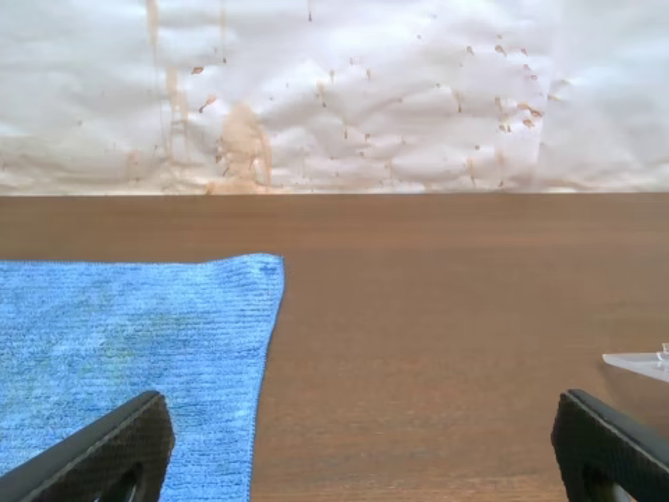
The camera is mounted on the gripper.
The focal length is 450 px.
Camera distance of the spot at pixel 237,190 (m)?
Estimated at 0.614 m.
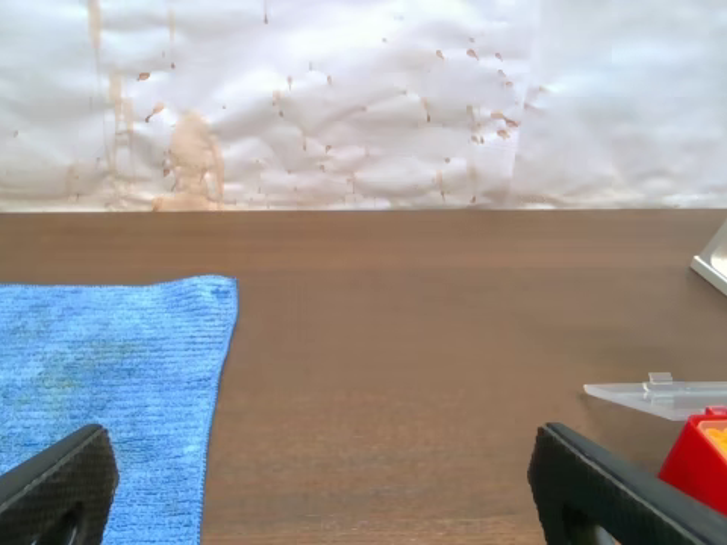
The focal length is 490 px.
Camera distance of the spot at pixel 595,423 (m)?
Estimated at 0.337 m.
